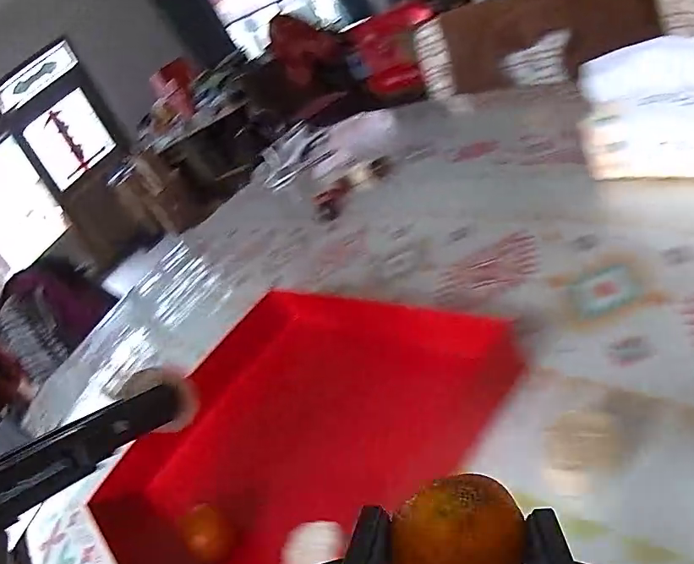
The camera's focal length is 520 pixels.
Compare the depth of the orange at 458,539 and the red tray at 325,379. Which is farther?
A) the red tray
B) the orange
=> A
How far is the red tray at 325,379 to the orange at 458,539?
A) 6.5 in
B) 10.2 in
C) 4.2 in
=> B
Distance of pixel 631,41 from the lens?
A) 118.1 in
B) 28.7 in
C) 58.2 in
=> B
What is the true 3D distance from pixel 289,316 to pixel 347,95?
A) 86.8 in
B) 135.4 in
=> B
